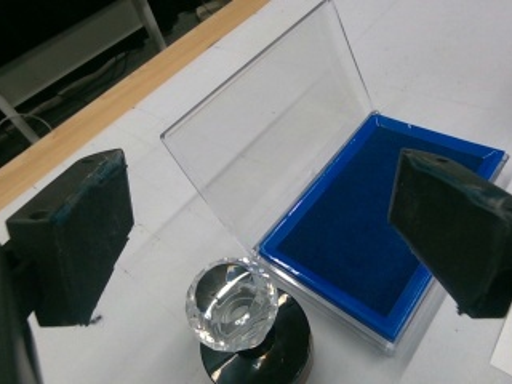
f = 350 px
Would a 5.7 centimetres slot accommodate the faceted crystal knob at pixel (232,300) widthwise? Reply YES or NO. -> YES
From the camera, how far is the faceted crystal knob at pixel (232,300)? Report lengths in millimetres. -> It's roughly 124 millimetres from the lens.
